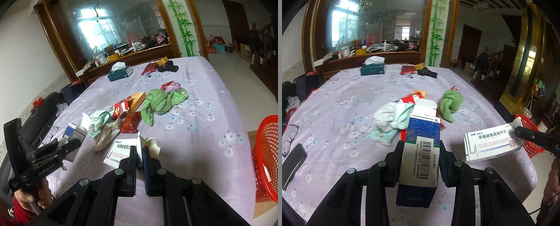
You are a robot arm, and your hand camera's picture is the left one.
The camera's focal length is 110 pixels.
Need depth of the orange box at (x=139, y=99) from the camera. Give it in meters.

Close to 0.382 meters.

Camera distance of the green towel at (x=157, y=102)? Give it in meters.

It's roughly 0.277 meters from the lens.

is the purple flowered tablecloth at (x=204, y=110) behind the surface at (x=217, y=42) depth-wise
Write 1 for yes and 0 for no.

0

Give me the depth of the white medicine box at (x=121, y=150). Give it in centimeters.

The depth is 15.2 centimeters.

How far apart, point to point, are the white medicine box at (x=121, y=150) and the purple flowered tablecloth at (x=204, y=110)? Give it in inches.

Roughly 9.4 inches.

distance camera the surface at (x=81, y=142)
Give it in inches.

Depth: 8.0 inches.

